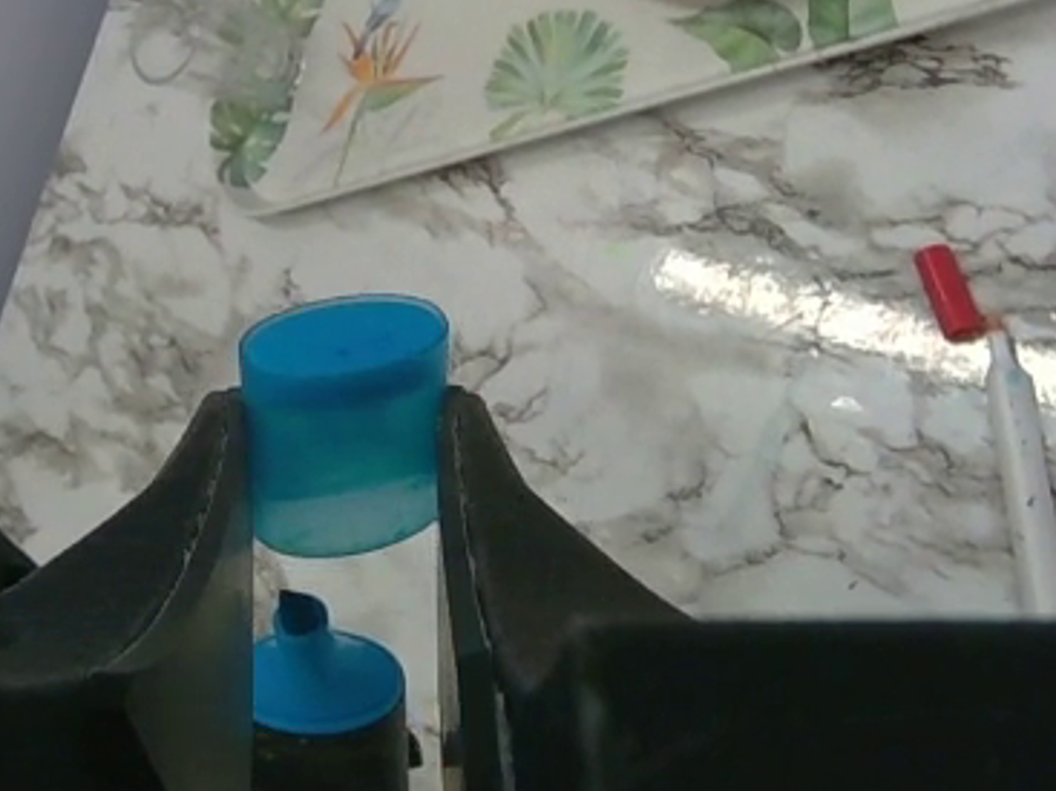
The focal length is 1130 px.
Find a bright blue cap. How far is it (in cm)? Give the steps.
Location: (326, 683)
Endpoints: (298, 734), (348, 634)
Size in the image = sqrt((348 - 298)^2 + (734 - 634)^2) = 112 px
Physical size: about 1.6 cm
Distance from the camera = focal length * physical size / size in the image = 1130 * 1.6 / 112 = 16.1 cm
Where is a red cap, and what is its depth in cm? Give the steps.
Location: (948, 289)
Endpoints: (927, 247), (971, 341)
Size in the image = sqrt((971 - 927)^2 + (341 - 247)^2) = 104 px
Physical size: about 3.4 cm
Distance from the camera = focal length * physical size / size in the image = 1130 * 3.4 / 104 = 36.9 cm
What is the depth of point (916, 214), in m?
0.388
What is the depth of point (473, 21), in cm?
52.5
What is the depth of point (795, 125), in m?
0.423
